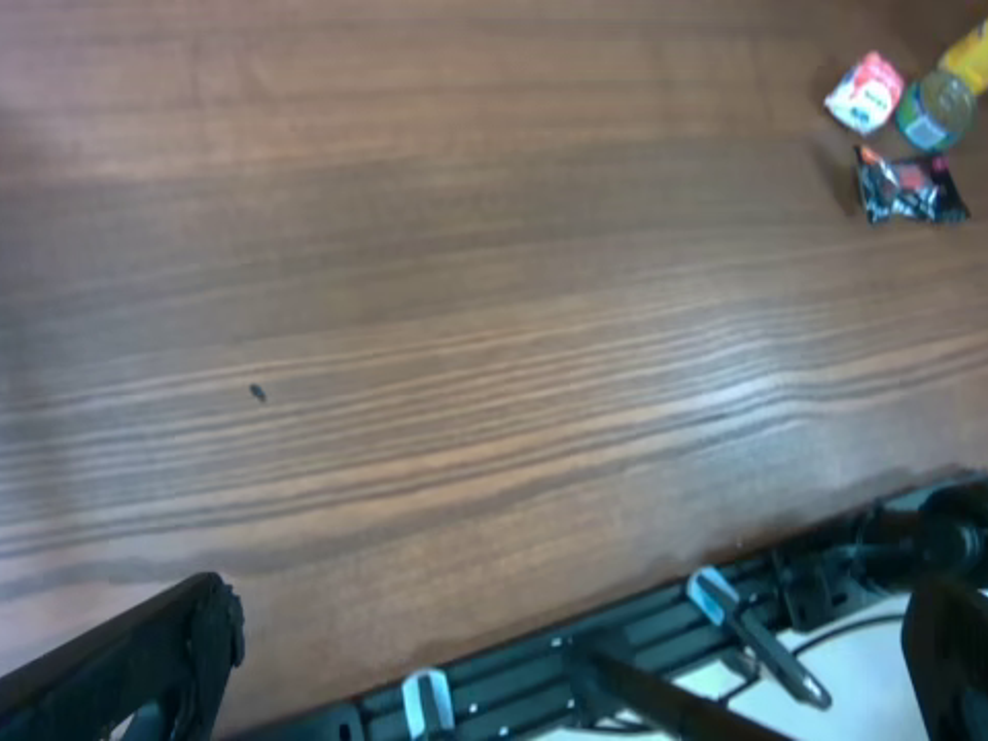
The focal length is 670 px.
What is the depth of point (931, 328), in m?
0.624
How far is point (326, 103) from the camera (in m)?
0.489
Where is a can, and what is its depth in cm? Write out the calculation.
Pixel: (937, 103)
Edge pixels: (908, 138), (964, 83)
Size in the image = sqrt((964 - 908)^2 + (138 - 83)^2) = 78 px
Actual size: about 7.9 cm
Distance from the camera = focal length * actual size / size in the image = 670 * 7.9 / 78 = 67.9 cm
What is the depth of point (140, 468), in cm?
40.0
